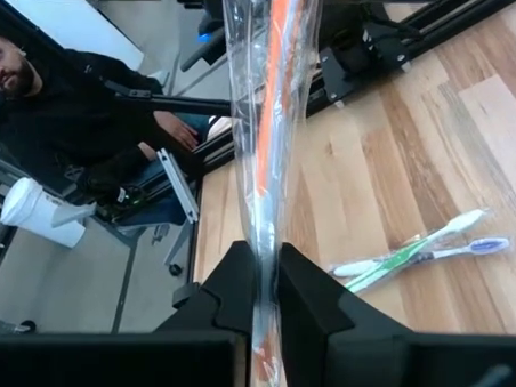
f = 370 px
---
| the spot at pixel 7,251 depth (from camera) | 2.91 meters |
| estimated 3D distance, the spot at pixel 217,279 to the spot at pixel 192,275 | 0.56 meters |
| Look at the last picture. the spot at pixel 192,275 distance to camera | 0.62 meters |
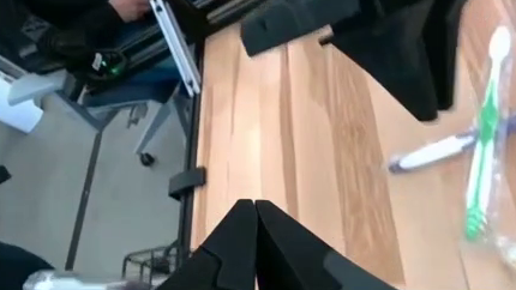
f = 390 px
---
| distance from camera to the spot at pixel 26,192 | 2.37 meters |
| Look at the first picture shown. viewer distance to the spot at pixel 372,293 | 0.42 meters |
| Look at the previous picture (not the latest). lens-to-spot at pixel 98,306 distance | 2.26 meters |
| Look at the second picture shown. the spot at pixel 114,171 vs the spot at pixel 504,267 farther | The spot at pixel 114,171 |
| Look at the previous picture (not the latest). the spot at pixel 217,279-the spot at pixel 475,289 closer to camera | The spot at pixel 217,279 |
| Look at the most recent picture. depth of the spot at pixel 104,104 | 1.38 meters |
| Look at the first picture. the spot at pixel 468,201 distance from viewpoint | 0.41 meters |
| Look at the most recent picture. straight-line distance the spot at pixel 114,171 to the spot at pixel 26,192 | 0.86 meters |
